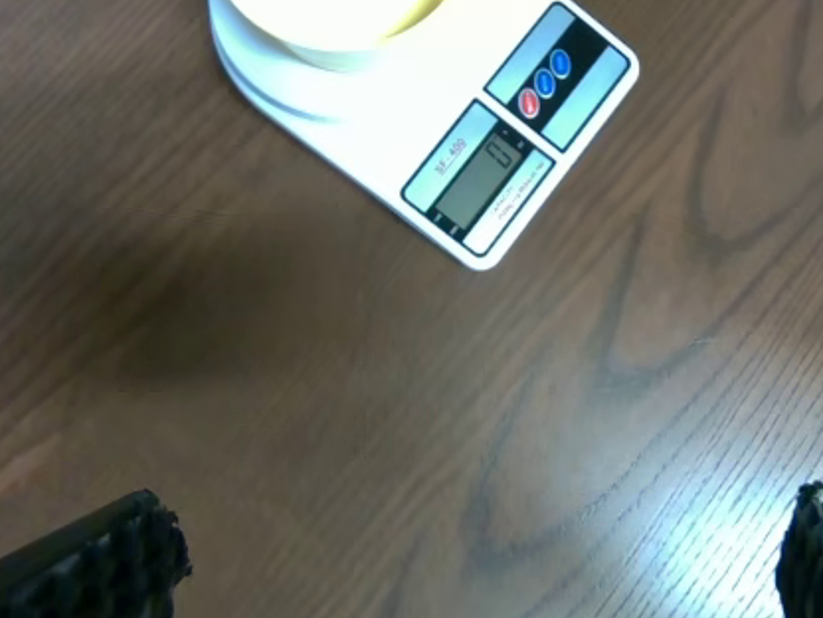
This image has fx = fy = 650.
Operator: which way to nudge the arm for the scale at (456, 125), left or right
Tell me briefly.
Robot: Going by the photo, left.
Operator: Along the gripper's pointing direction, how far is the fingertip plane from the scale? Tell me briefly.
Robot: 28.0 cm along the approach axis.
